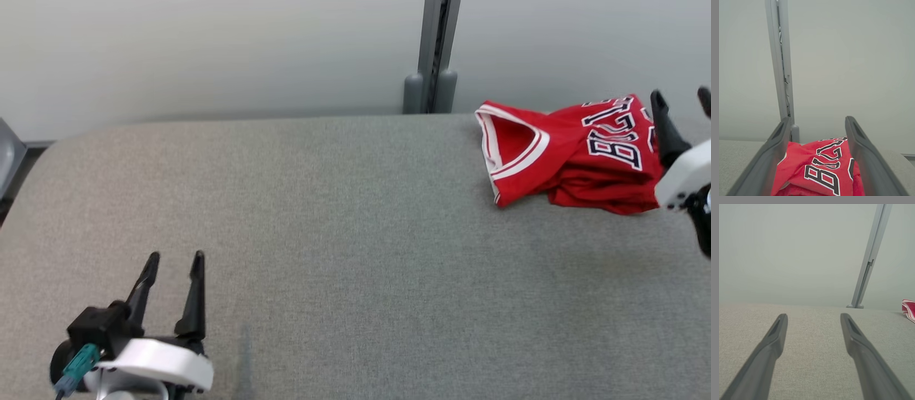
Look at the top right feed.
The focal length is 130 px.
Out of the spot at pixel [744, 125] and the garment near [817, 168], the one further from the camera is the spot at pixel [744, 125].
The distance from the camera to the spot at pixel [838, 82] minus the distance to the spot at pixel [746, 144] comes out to 0.176 metres.
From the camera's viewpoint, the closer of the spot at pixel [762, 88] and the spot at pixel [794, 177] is the spot at pixel [794, 177].
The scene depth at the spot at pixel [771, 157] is 0.073 metres.
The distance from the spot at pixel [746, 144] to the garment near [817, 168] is 0.262 metres.
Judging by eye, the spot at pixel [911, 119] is 0.675 metres from the camera.
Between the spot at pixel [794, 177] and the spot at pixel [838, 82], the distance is 0.425 metres.
